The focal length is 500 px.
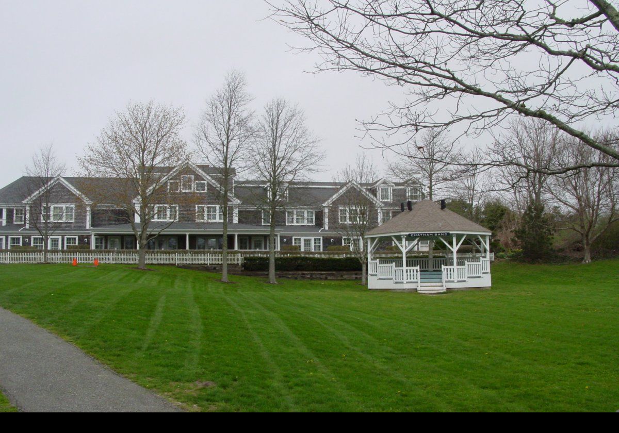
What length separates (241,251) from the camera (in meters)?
39.4

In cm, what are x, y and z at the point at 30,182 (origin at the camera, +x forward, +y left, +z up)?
(4116, 2298, 283)

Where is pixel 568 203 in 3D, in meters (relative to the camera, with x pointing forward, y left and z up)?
(34.03, -17.63, 0.90)

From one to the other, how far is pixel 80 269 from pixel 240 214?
61.3ft

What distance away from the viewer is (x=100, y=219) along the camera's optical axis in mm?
45969

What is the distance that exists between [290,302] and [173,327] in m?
8.90

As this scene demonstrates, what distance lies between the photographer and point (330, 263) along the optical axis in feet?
119

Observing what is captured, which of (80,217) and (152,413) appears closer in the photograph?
(152,413)

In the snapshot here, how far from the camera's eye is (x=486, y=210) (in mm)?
46469

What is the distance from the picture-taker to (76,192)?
141 ft

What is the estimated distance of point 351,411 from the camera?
20.7 feet

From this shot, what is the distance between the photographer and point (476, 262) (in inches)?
1083

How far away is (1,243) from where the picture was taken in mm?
43500

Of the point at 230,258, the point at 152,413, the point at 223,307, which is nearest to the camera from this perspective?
the point at 152,413

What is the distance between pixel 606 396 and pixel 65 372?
313 inches

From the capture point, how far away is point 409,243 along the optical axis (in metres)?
45.2

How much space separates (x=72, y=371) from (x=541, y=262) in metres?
35.1

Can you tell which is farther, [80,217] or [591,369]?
[80,217]

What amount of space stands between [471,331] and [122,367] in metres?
8.59

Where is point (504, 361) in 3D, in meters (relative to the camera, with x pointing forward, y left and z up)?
(9.38, -3.67, -2.73)

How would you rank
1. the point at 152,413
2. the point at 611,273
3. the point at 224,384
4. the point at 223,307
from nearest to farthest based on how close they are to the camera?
the point at 152,413 < the point at 224,384 < the point at 223,307 < the point at 611,273

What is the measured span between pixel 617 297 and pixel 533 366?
47.0ft

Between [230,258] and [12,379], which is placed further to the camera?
[230,258]
